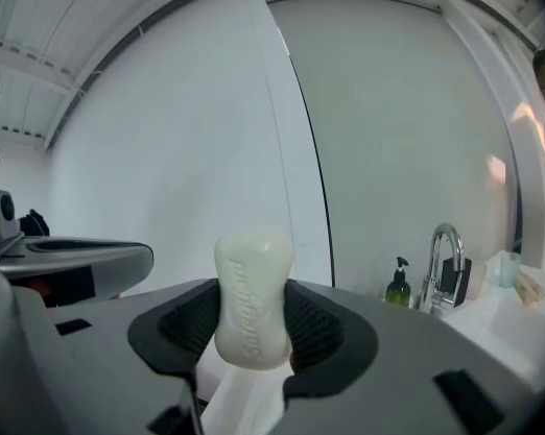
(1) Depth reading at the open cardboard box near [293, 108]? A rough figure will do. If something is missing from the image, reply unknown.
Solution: unknown
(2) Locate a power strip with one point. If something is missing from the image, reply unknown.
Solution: unknown
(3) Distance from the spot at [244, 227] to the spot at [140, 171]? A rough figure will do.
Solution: About 55 cm apart.
